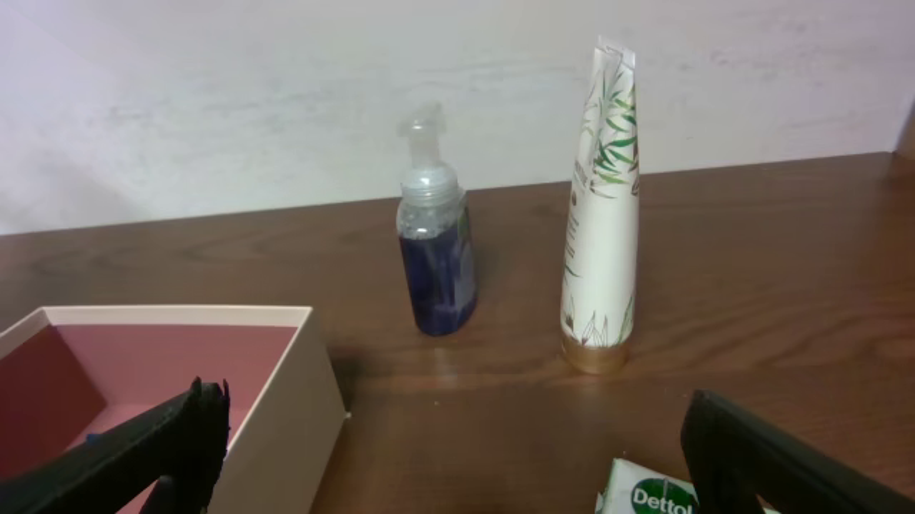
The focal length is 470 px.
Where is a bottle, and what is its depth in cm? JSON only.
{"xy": [433, 216], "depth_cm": 32.6}
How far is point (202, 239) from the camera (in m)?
0.57
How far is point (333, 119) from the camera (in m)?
0.55
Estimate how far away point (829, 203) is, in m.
0.49
